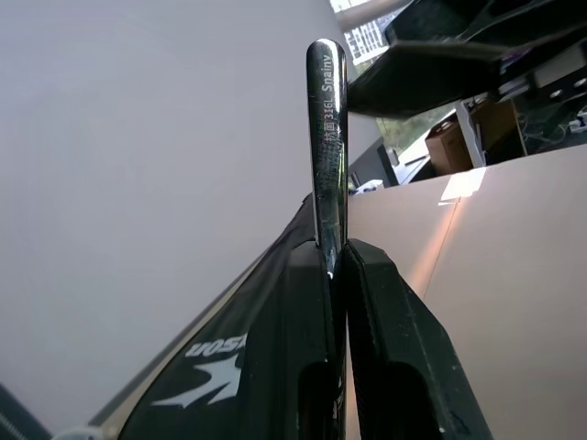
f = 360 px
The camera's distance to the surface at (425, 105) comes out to 13.8cm.
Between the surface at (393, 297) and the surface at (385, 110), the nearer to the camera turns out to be the surface at (393, 297).
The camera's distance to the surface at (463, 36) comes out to 11.9cm.
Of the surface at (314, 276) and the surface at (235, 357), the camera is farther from the surface at (235, 357).
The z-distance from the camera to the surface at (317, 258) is 8.3cm.
